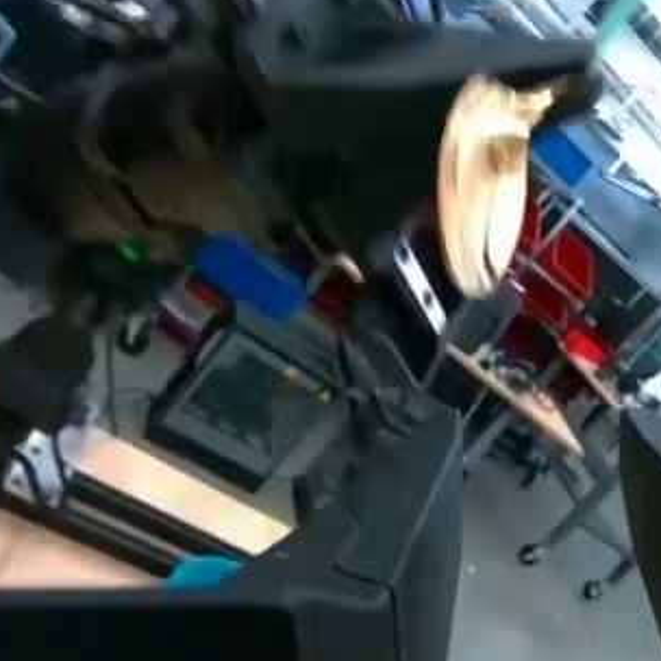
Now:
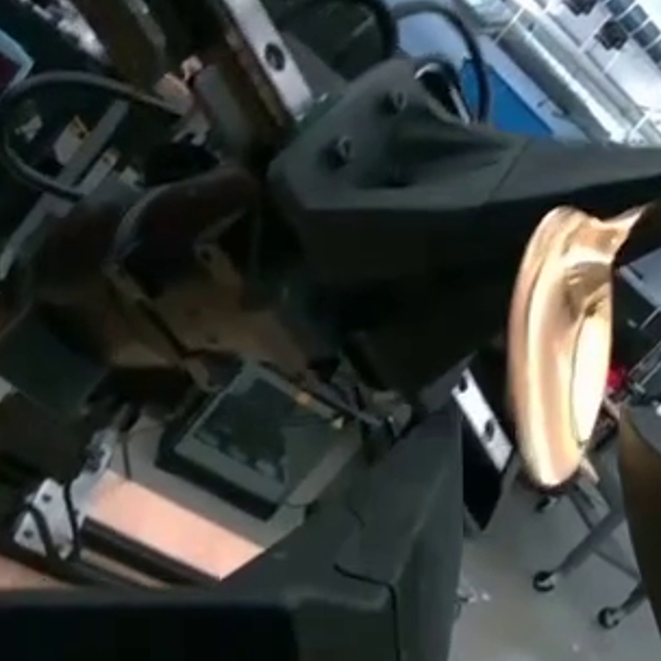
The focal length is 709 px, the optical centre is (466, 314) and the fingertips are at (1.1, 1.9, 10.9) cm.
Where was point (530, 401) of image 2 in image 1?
[460, 237]
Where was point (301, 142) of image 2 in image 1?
[263, 26]
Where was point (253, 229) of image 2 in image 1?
[219, 107]
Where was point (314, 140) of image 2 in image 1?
[275, 24]
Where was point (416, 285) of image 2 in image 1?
[364, 155]
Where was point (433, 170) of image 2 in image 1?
[379, 53]
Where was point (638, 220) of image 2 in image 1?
[553, 100]
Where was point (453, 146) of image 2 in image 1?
[396, 34]
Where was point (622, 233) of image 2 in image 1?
[539, 111]
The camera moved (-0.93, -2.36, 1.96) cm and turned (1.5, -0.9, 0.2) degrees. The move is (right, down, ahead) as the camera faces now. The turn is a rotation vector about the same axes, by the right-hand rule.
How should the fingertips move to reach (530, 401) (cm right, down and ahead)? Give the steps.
Same point in image 1: (460, 237)
Lens distortion: small
With the camera's turn undone = (460, 237) rotated by (-1.5, 0.9, -0.2) degrees = (471, 256)
Parallax in y = 256 - 401 = -145 px
Pixels from centre = 256 - 314 = -58 px
Depth = (focal length · move down - pixels from centre · move ahead) / parallax = (709 · (-2.36) - (-58) · 1.96) / (-145) = (-1673.24 - (-113.68)) / (-145) = -1559.56 / (-145) = 10.8 cm
Right of the camera = (x - centre x) · depth / focal length = (530 - 466) · 10.8 / 709 = 1.0 cm
Down from the camera = (y - centre y) · depth / focal length = (401 - 314) · 10.8 / 709 = 1.3 cm
Offset = (right, down, depth) - fingertips = (1.0, 1.3, 10.8) - (1.1, 1.9, 10.9) = (-0.1, -0.6, -0.1) cm
If I closed now, would that point be between the fingertips? yes
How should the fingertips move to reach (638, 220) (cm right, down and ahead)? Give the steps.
Same point in image 1: (553, 100)
Lens distortion: small
With the camera's turn undone = (553, 100) rotated by (-1.5, 0.9, -0.2) degrees = (563, 119)
Parallax in y = 119 - 220 = -101 px
Pixels from centre = 119 - 314 = -195 px
Depth = (focal length · move down - pixels from centre · move ahead) / parallax = (709 · (-2.36) - (-195) · 1.96) / (-101) = (-1673.24 - (-382.2)) / (-101) = -1291.04 / (-101) = 12.8 cm
Right of the camera = (x - centre x) · depth / focal length = (638 - 466) · 12.8 / 709 = 3.1 cm
Down from the camera = (y - centre y) · depth / focal length = (220 - 314) · 12.8 / 709 = -1.7 cm
Offset = (right, down, depth) - fingertips = (3.1, -1.7, 12.8) - (1.1, 1.9, 10.9) = (2.0, -3.6, 1.9) cm
If I closed now, would that point be between the fingertips? no
